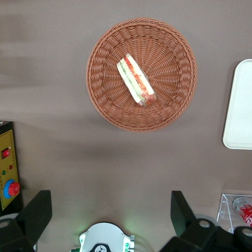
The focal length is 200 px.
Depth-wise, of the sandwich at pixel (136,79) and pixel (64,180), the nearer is the sandwich at pixel (136,79).
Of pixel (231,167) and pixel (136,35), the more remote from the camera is pixel (231,167).
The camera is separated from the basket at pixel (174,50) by 54.7 cm.
